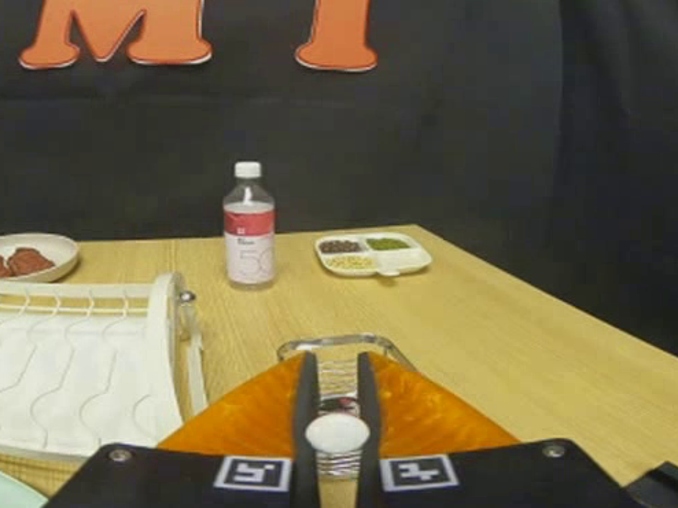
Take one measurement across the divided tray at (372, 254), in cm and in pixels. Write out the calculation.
Real size ≈ 16.6 cm
Edges: (317, 254), (430, 254)
Apparent size = 430 − 317 = 113 px
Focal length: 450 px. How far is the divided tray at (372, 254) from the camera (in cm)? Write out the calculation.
Depth = focal length × real size / apparent size = 450 × 16.6 / 113 = 66.1 cm
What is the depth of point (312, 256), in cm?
69.3
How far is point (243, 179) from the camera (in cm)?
52.4
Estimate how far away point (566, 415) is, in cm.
28.4
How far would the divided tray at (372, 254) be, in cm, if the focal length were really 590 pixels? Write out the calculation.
Depth = focal length × real size / apparent size = 590 × 16.6 / 113 = 86.7 cm
